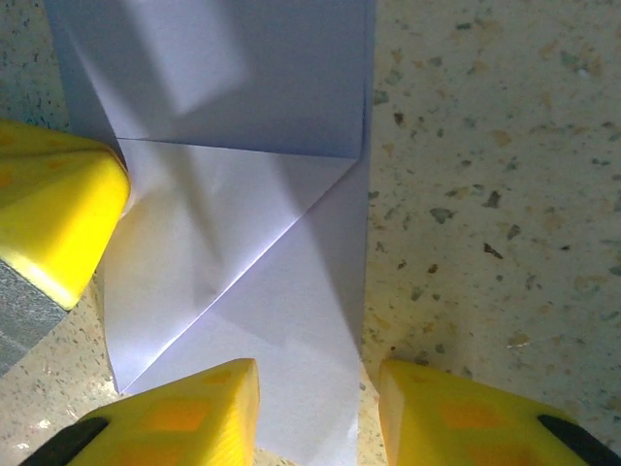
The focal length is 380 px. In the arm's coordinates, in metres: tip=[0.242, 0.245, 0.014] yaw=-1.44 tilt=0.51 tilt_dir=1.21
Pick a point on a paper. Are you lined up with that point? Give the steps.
Paper: at (234, 259)
Spot straight below the gripper: (328, 364)
Gap right in the picture ~ -0.028 m
Gap up in the picture ~ 0.026 m
Picture right, in the arm's axes = (cos(yaw), sin(yaw)) = (cos(-1.44), sin(-1.44)) = (0.130, -0.991)
Picture up, in the arm's axes = (-sin(yaw), cos(yaw)) = (0.991, 0.130)
Move = gap right * picture right + gap up * picture up = -0.028 * (0.130, -0.991) + 0.026 * (0.991, 0.130) = (0.022, 0.031) m
Goal = tip + move = (0.242, 0.245) + (0.022, 0.031) = (0.264, 0.276) m
Distance to move = sqrt(0.022**2 + 0.031**2) = 0.038 m
Lined up (within 0.02 m)? 0.038 >= 0.02, so no
